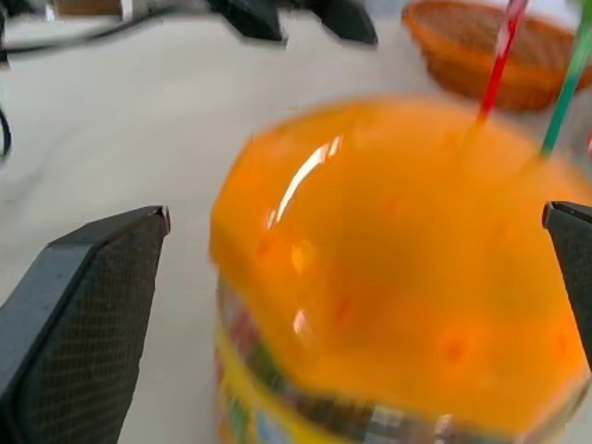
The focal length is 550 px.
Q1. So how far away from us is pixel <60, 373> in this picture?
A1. 64 millimeters

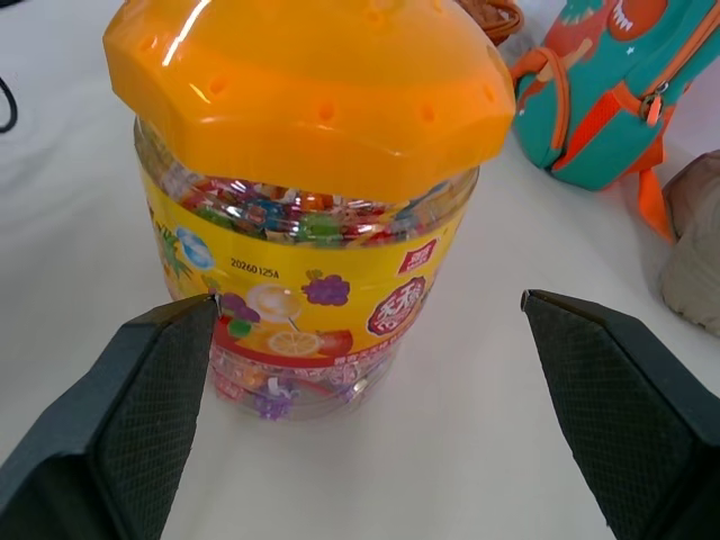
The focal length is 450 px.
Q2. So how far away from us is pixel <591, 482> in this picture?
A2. 75 millimeters

